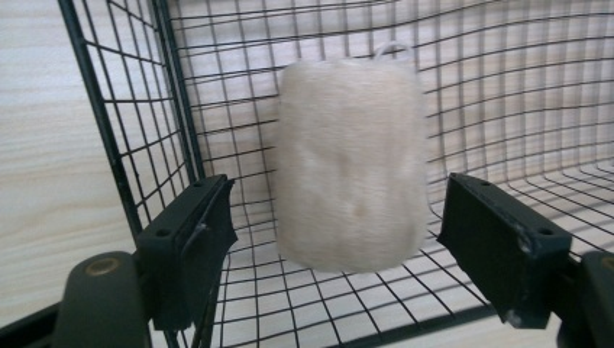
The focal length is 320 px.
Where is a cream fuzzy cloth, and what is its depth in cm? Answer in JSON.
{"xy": [351, 179], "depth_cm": 11.0}
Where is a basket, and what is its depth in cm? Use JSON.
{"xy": [184, 61], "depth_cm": 14.6}
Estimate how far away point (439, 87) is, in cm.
17.3
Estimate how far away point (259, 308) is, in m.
0.183
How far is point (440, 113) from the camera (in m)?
0.177
